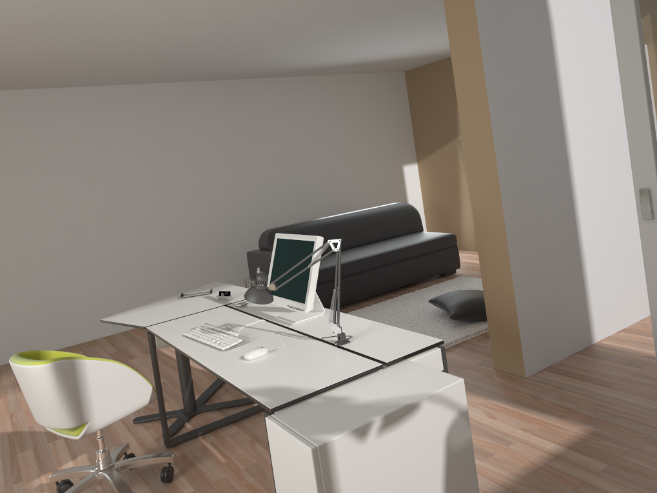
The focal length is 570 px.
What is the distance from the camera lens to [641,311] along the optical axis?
14.1 ft

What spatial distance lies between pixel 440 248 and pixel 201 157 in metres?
2.92

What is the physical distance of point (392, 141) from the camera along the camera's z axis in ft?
26.3

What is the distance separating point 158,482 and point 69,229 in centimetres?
359

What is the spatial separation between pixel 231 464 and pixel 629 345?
264 centimetres

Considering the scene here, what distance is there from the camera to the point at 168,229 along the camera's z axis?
6.39 meters

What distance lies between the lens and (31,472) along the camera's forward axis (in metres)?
3.36

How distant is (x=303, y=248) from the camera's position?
2.94 metres

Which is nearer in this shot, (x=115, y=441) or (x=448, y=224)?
(x=115, y=441)

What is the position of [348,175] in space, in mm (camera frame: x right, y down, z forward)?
(272, -965, 7642)

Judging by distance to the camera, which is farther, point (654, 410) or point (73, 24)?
point (73, 24)

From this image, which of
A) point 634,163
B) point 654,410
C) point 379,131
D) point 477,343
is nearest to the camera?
point 634,163

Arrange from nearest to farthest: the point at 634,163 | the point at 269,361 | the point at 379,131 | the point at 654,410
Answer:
the point at 269,361
the point at 634,163
the point at 654,410
the point at 379,131

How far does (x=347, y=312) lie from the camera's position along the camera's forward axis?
18.5 ft

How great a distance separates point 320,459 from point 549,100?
289 centimetres

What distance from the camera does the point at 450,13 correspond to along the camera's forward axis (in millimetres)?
3440

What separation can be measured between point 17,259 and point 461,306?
4244 mm

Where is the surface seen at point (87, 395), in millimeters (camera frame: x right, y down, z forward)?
(-1089, 664, 2668)

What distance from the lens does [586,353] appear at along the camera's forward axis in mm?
3826

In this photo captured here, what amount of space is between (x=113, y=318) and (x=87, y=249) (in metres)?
2.57

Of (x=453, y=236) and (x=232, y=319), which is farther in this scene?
(x=453, y=236)

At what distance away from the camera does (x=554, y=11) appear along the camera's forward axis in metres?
3.66

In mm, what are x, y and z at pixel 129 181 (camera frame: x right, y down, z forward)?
(-2163, -703, 6122)
